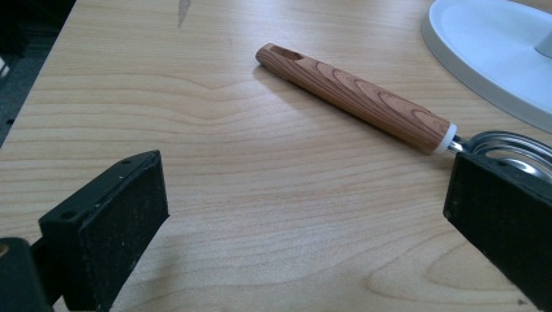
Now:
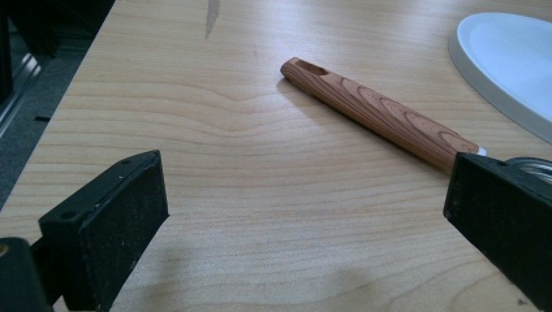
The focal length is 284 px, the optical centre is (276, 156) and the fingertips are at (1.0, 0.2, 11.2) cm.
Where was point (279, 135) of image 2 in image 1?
[256, 121]
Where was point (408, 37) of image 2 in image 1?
[381, 20]
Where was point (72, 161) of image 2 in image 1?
[43, 157]
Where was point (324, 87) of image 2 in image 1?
[300, 72]
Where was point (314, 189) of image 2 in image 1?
[293, 171]
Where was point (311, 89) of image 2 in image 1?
[287, 74]
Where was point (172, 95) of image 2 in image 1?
[146, 86]
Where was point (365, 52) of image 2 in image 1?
[339, 36]
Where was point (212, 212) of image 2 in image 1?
[192, 199]
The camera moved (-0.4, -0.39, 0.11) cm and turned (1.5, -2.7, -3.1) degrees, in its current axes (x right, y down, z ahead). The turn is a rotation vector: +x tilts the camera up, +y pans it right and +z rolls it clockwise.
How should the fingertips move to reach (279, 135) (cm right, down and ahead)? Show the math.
In image 1: (256, 121)
Lens distortion: small
With the camera's turn undone = (256, 121) rotated by (-1.5, 2.7, 3.1) degrees = (271, 128)
Shift in x = 271 - 279 = -8 px, too small to triangulate
Depth ≈ 15.3 cm
Right of the camera = (x - centre x) × depth / focal length = (279 - 276) × 15.3 / 284 = 0.2 cm
Down from the camera = (y - centre y) × depth / focal length = (135 - 156) × 15.3 / 284 = -1.1 cm
Offset = (right, down, depth) - fingertips = (0.2, -1.1, 15.3) - (1.0, 0.2, 11.2) = (-0.8, -1.3, 4.1) cm
Between the fingers? no
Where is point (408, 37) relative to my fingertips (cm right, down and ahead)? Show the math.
In image 1: (381, 20)
Lens distortion: small
With the camera's turn undone = (381, 20) rotated by (-1.5, 2.7, 3.1) degrees = (402, 33)
Shift in x = 402 - 408 = -6 px, too small to triangulate
Depth ≈ 25.3 cm
Right of the camera ≈ 11.9 cm
Down from the camera ≈ -10.8 cm
Offset = (right, down, depth) - fingertips = (11.9, -10.8, 25.3) - (1.0, 0.2, 11.2) = (10.9, -11.0, 14.1) cm
Between the fingers? no
